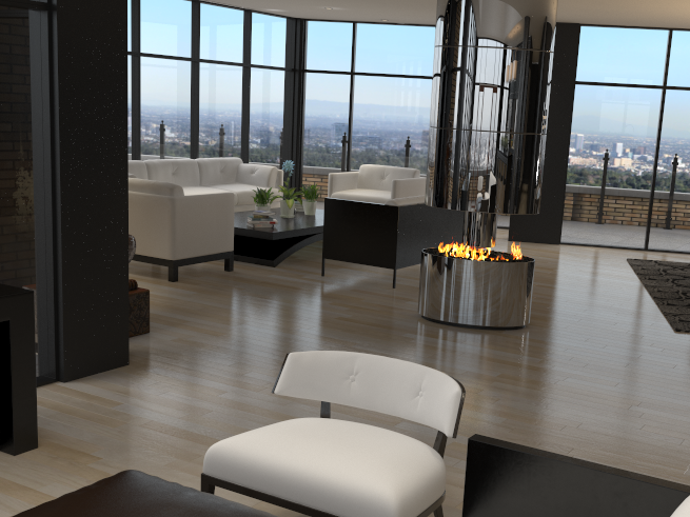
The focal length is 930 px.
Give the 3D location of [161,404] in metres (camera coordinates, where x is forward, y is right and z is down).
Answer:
(5.01, -0.98, 0.78)

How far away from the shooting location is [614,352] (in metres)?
6.51

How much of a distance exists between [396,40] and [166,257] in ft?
20.2

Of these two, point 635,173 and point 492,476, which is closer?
point 492,476

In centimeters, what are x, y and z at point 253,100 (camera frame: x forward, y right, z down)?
(1276, -122, -212)

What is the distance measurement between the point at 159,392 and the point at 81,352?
54cm

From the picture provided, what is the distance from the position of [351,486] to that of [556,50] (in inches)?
371

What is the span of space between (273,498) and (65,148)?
8.96 ft

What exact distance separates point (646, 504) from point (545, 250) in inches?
362

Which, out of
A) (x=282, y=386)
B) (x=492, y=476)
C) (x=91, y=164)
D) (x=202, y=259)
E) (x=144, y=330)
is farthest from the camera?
(x=202, y=259)

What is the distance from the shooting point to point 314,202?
10.6 meters

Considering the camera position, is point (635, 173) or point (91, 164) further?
point (635, 173)

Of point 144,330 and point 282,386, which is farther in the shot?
point 144,330

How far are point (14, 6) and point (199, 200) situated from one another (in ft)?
11.9

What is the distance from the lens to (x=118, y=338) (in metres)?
5.62

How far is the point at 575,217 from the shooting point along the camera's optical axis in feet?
38.7

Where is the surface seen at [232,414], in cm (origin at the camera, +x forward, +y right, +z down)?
(490, -59, 82)

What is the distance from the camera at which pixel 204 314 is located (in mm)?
7124

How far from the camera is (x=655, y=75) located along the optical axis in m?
11.3

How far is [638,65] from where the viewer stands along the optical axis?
11.4 meters

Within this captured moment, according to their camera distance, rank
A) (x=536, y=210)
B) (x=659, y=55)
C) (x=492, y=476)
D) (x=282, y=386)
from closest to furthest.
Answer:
(x=492, y=476), (x=282, y=386), (x=536, y=210), (x=659, y=55)

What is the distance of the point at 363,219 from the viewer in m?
8.55

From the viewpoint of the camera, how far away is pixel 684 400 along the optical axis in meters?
5.43
